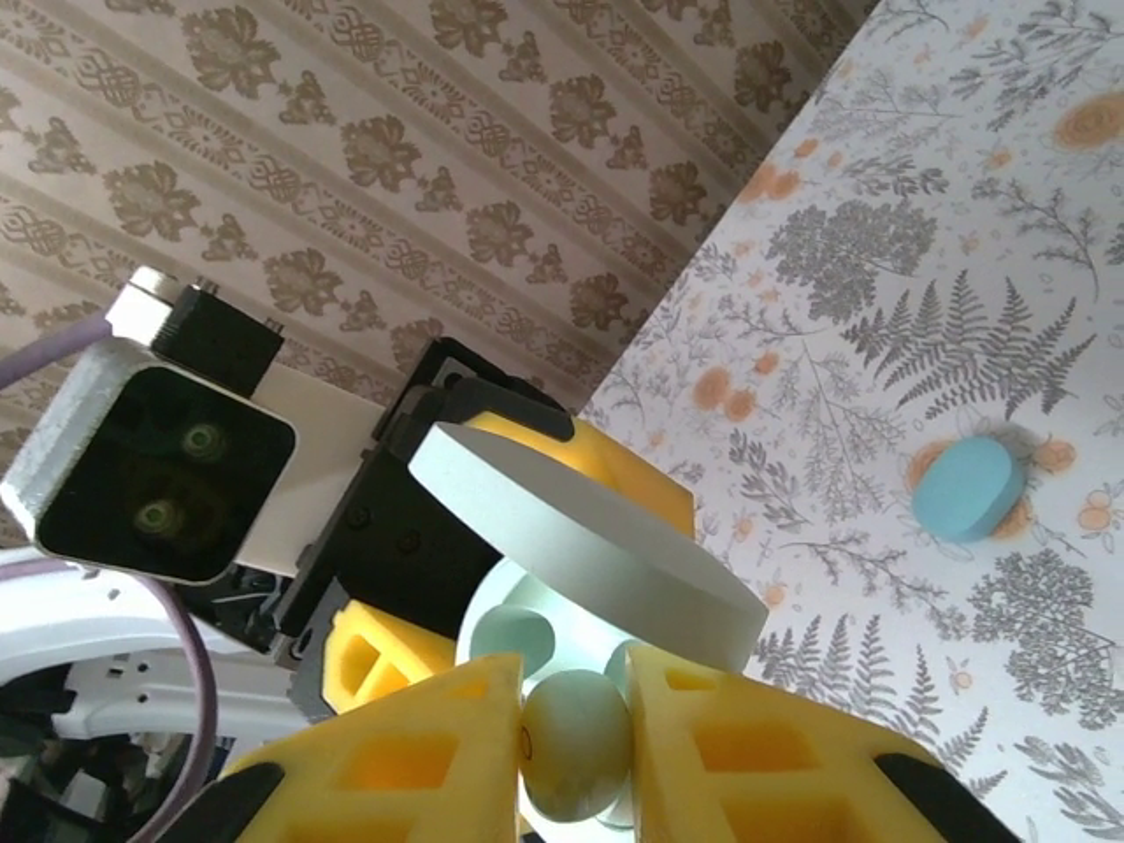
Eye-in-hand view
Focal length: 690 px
Operator: Which is at a greater distance from the camera, the mint earbud or the blue case?
Robot: The blue case
Operator: Determine the physical width of the blue case. Roughly is fine.
Robot: Approx. 59 mm
